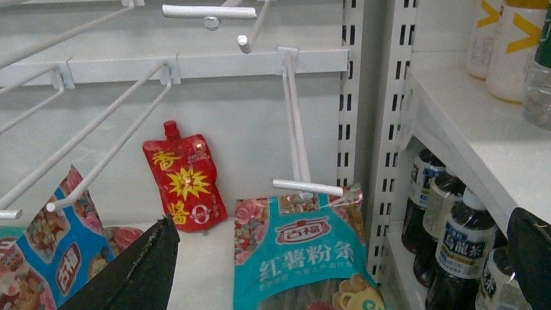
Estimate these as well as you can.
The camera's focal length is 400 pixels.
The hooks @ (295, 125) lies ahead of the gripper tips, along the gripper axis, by 23 cm.
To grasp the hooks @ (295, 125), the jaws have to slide left.
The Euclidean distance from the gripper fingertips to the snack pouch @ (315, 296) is 39 cm.
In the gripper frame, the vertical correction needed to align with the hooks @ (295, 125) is 9 cm down.
